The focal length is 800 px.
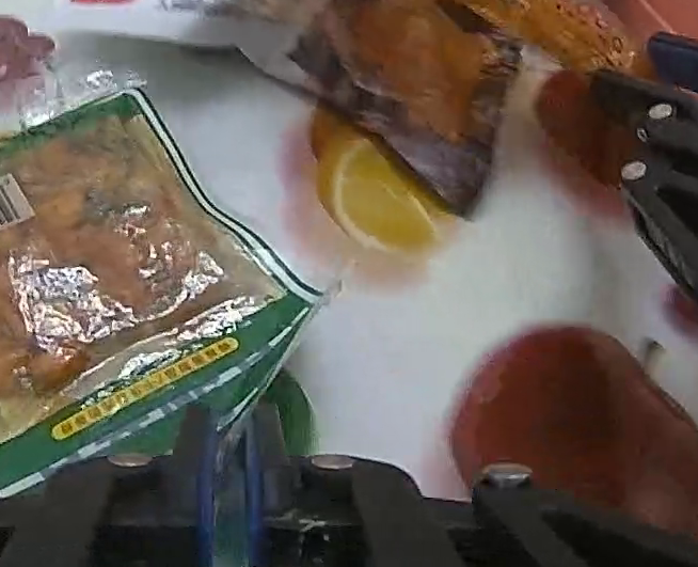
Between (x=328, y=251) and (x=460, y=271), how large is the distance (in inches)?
1.68

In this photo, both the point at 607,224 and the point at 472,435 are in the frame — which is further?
the point at 607,224

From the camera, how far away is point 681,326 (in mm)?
259

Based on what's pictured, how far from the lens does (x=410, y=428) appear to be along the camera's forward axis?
0.211 metres

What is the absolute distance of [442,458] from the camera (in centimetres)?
20.8

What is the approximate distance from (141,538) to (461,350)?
0.497ft

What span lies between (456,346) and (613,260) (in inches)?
3.05

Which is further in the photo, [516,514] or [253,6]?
[253,6]

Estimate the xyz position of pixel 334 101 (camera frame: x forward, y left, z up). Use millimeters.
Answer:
(282, 5, 65)

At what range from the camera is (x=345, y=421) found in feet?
0.682

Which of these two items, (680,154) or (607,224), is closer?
(680,154)

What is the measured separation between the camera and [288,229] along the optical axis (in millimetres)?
245

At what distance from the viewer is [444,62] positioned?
280 millimetres

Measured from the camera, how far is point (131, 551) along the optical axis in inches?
3.63

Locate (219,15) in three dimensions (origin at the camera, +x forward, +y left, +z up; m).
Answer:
(0.246, 0.041, 0.087)

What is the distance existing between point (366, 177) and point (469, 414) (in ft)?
0.298

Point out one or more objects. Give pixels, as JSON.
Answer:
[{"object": "orange snack packet", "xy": [533, 5]}, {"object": "green-edged snack packet", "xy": [74, 272]}]

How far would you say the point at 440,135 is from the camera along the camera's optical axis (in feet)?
0.903
